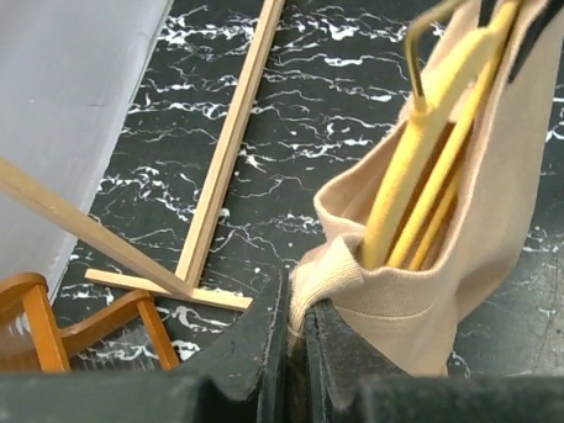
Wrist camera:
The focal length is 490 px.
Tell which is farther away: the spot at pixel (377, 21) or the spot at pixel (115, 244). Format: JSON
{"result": "spot at pixel (377, 21)"}

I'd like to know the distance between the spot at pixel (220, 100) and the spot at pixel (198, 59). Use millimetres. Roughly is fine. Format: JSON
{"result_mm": 91}

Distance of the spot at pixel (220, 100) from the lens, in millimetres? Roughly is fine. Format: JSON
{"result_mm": 689}

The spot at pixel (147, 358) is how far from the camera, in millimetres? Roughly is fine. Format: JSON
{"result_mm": 552}

